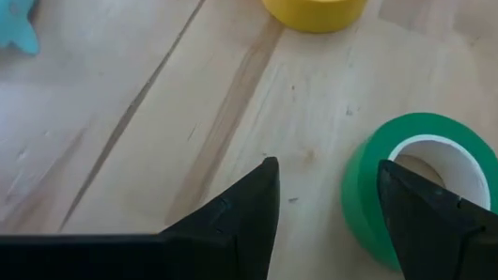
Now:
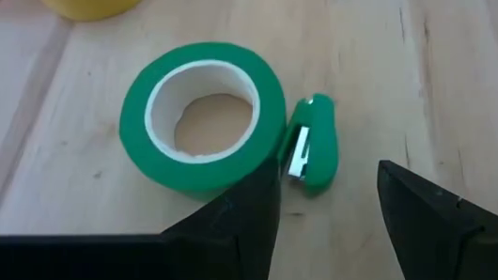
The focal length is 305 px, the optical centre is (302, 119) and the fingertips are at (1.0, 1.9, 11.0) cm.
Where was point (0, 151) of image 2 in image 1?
[206, 142]
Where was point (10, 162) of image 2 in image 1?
[214, 156]
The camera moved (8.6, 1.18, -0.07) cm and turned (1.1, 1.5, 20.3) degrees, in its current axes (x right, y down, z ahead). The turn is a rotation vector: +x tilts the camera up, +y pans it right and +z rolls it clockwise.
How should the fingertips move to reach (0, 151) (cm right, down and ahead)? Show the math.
Same point in image 1: (206, 142)
Lens distortion: small
Without the rotation = (206, 142) rotated by (-1.1, -1.5, -20.3) degrees = (212, 182)
Parallax in x = 212 - 0 = 212 px
Pixels from centre = 212 - 302 = -90 px
Depth = (focal length * move right - pixels from centre * move ahead) / parallax = (305 * 8.6 - (-90) * (-0.07)) / 212 = (2623 - 6.3) / 212 = 2616.7 / 212 = 12.3 cm
Right of the camera = (x - centre x) * depth / focal length = (0 - 302) * 12.3 / 305 = -12.2 cm
Down from the camera = (y - centre y) * depth / focal length = (151 - 119) * 12.3 / 305 = 1.3 cm
From the fingertips = (right, down, depth) - fingertips = (-12.2, 1.3, 12.3) - (1.0, 1.9, 11.0) = (-13.2, -0.6, 1.3) cm
Is that point where the fingertips would close? no
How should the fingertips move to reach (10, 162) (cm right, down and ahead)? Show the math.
Same point in image 1: (214, 156)
Lens distortion: small
Without the rotation = (214, 156) rotated by (-1.1, -1.5, -20.3) degrees = (225, 192)
Parallax in x = 225 - 10 = 215 px
Pixels from centre = 225 - 302 = -77 px
Depth = (focal length * move right - pixels from centre * move ahead) / parallax = (305 * 8.6 - (-77) * (-0.07)) / 215 = (2623 - 5.39) / 215 = 2617.61 / 215 = 12.2 cm
Right of the camera = (x - centre x) * depth / focal length = (10 - 302) * 12.2 / 305 = -11.7 cm
Down from the camera = (y - centre y) * depth / focal length = (162 - 119) * 12.2 / 305 = 1.7 cm
From the fingertips = (right, down, depth) - fingertips = (-11.7, 1.7, 12.2) - (1.0, 1.9, 11.0) = (-12.7, -0.2, 1.2) cm
Is that point where the fingertips would close? no
